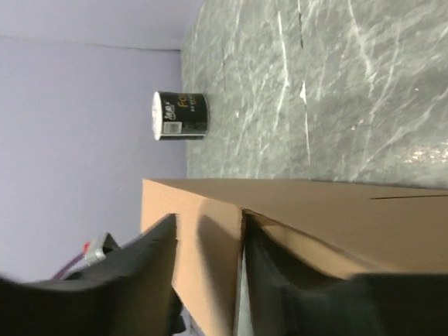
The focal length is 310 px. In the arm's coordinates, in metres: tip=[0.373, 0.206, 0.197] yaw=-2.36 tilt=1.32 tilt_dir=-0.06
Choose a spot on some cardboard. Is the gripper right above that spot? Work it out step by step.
Cardboard: at (347, 228)
Going straight down, the gripper lands at: (209, 222)
Gap right in the image ≈ 0.058 m
Gap up in the image ≈ 0.006 m
Image right, in the arm's axes = (cos(yaw), sin(yaw)) = (cos(-2.36), sin(-2.36)) = (-0.710, -0.704)
Image up, in the arm's axes = (-sin(yaw), cos(yaw)) = (0.704, -0.710)
Move = gap right × image right + gap up × image up = 0.058 × (-0.710, -0.704) + 0.006 × (0.704, -0.710) = (-0.037, -0.045) m
Goal = tip + move = (0.373, 0.206) + (-0.037, -0.045) = (0.336, 0.161) m
Distance to move = √((-0.037)² + (-0.045)²) = 0.058 m
Lined up (within 0.02 m)? 0.058 ≥ 0.02, so no
